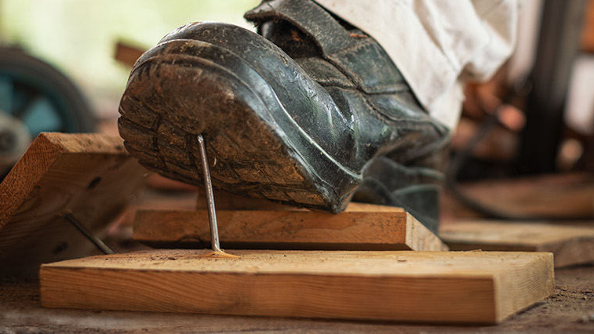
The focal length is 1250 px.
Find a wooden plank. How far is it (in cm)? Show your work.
Pixel: (304, 282)
Edge pixels: (41, 282), (549, 287)
Apparent span = sqrt((549 - 41)**2 + (287 - 282)**2) = 508 px
Physical span ~ 29.3 cm
Depth = focal length * physical span / apparent span = 1250 * 29.3 / 508 = 72.1 cm
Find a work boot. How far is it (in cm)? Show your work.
Pixel: (284, 111)
Edge pixels: (130, 77), (444, 146)
Apparent span = sqrt((444 - 130)**2 + (146 - 77)**2) = 321 px
Physical span ~ 20.6 cm
Depth = focal length * physical span / apparent span = 1250 * 20.6 / 321 = 80.2 cm
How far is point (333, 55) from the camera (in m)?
0.863
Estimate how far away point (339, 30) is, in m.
0.884
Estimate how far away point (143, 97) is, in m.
0.766
